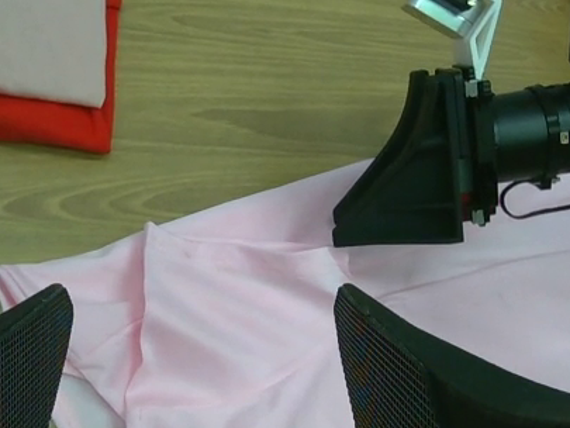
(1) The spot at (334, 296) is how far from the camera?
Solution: About 39.1cm from the camera.
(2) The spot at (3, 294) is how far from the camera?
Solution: About 31.2cm from the camera.
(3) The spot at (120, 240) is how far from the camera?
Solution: About 36.5cm from the camera.
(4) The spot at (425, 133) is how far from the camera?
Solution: About 34.0cm from the camera.
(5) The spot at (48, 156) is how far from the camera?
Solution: About 37.1cm from the camera.
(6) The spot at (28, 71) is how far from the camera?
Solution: About 35.0cm from the camera.
